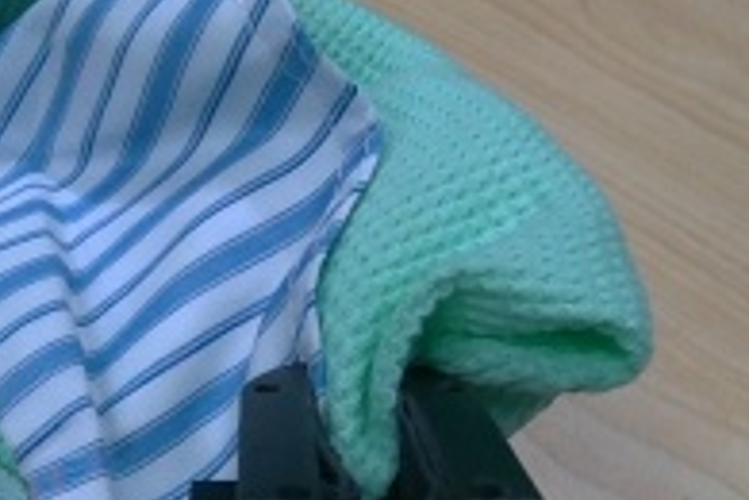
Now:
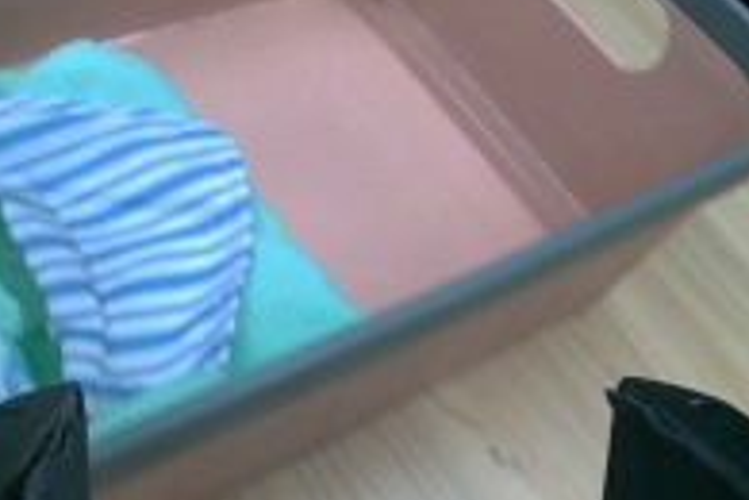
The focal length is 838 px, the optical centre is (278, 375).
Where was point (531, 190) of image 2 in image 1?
out of view
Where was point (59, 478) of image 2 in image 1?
on the gripper
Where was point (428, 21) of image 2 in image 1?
out of view
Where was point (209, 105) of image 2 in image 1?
out of view
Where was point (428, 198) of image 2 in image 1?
out of view
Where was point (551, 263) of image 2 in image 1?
out of view
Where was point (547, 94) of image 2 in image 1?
out of view
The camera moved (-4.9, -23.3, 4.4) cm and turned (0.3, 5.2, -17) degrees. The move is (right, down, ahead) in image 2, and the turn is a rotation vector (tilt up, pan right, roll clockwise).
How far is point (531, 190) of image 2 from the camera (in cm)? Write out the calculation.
Same point in image 1: out of view, so can't triangulate
Depth ~ 31.1 cm
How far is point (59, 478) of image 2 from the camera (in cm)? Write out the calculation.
Same point in image 1: it moves with the camera, so can't triangulate
Depth ~ 8.4 cm
